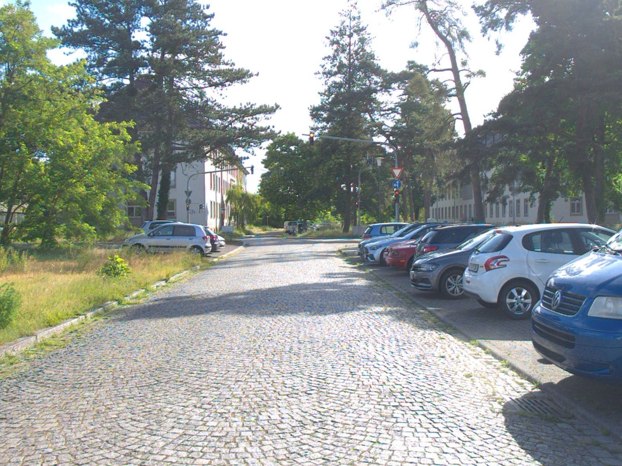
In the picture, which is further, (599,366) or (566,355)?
(566,355)

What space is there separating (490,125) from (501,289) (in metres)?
20.1

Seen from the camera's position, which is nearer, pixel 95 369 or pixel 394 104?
pixel 95 369

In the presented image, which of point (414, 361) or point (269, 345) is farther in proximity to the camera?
point (269, 345)

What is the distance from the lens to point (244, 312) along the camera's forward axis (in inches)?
440

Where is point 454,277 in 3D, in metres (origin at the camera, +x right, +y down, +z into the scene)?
(2.99, 0.88, 13.55)

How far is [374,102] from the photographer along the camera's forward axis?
6789cm

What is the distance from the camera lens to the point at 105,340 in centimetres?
879

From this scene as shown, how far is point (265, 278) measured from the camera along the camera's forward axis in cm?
1779

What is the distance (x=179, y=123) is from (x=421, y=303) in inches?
1439

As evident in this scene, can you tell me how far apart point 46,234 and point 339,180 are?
4608 cm

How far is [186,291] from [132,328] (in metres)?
5.46

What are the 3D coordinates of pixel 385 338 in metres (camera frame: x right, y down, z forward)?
(0.96, 1.31, 8.47)

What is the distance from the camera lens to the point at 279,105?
49.8 meters

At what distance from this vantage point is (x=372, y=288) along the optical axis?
1549 centimetres

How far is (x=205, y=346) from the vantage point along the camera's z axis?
7.99m

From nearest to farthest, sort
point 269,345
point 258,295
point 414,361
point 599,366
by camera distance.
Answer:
point 599,366, point 414,361, point 269,345, point 258,295

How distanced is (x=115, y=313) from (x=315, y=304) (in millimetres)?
3673

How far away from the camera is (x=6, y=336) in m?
8.27

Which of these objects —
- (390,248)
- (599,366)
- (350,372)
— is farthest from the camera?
(390,248)

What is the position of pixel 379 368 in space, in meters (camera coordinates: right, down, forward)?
(0.72, 1.36, 6.84)

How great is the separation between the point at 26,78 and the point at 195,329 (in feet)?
72.4

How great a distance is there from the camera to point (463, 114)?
154ft
